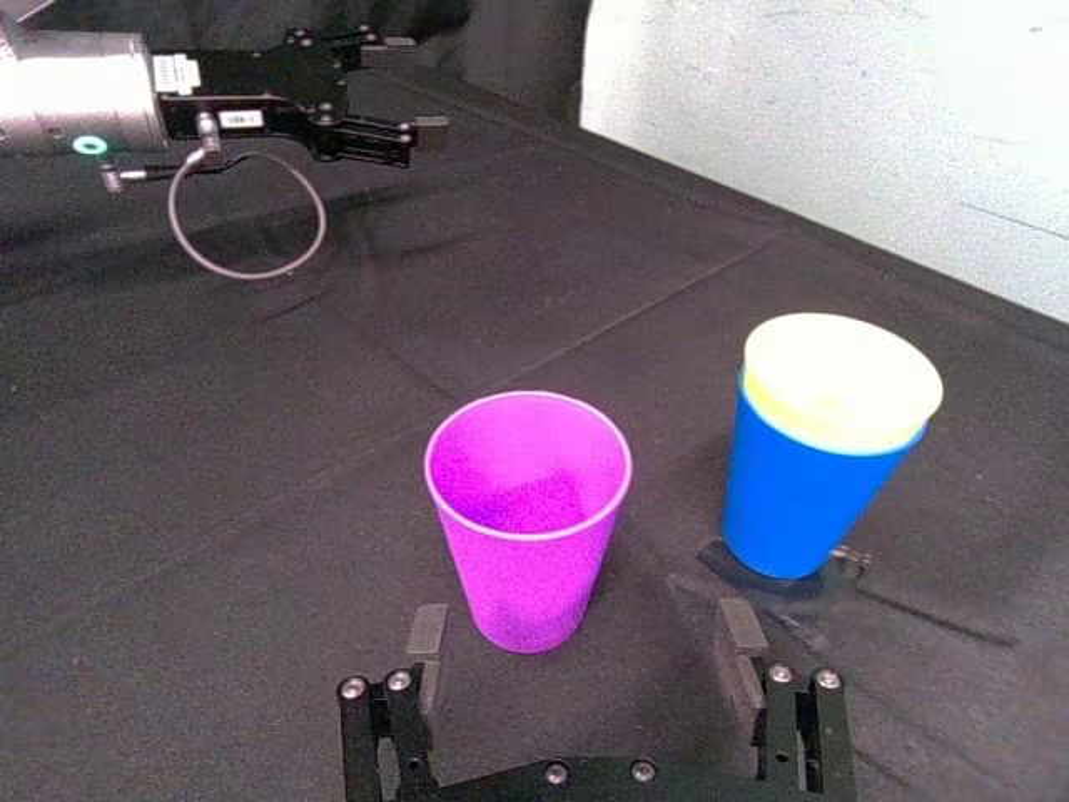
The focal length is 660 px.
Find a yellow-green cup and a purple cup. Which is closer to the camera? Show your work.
Yellow-green cup: pixel (841, 375), depth ≈ 22.2 cm
Purple cup: pixel (528, 518), depth ≈ 26.6 cm
Comparison: 22.2 < 26.6
Closer to the camera: yellow-green cup
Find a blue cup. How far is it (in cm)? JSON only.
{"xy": [799, 498], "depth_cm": 23.1}
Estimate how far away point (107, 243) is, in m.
0.472
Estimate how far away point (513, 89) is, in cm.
90.7
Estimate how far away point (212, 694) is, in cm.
23.1
